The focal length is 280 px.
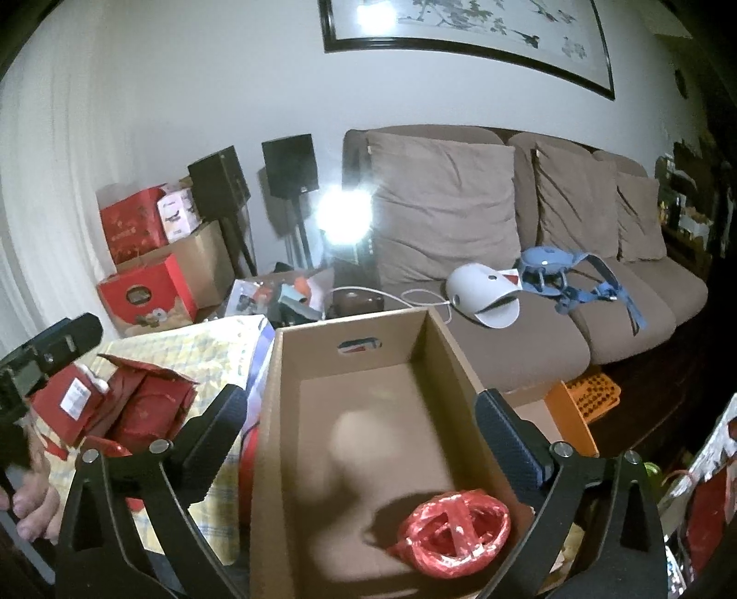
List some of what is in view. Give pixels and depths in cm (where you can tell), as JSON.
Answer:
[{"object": "open cardboard box", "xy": [350, 336], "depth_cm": 42.5}, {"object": "red coil", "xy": [454, 530]}]

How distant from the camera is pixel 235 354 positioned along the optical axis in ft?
1.405

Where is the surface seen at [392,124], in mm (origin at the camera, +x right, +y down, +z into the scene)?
(132, -767, 1009)

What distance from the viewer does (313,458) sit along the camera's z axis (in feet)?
1.086

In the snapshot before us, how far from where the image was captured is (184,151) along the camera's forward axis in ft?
2.919

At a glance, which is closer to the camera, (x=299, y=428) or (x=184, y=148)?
(x=299, y=428)

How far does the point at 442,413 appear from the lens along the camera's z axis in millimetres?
358

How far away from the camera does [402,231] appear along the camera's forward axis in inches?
34.02

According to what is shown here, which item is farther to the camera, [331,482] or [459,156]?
[459,156]

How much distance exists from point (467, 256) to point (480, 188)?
0.279 meters

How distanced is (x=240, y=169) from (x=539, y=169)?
3.883ft

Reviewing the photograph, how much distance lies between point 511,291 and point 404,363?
1.243 feet

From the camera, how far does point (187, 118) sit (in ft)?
2.696

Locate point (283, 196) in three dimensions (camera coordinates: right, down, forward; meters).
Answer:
(-0.286, -0.410, 0.970)

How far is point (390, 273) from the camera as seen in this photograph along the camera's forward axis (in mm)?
875

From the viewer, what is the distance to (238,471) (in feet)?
0.860

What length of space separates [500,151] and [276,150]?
2.814 feet

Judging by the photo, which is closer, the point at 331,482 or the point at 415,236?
the point at 331,482
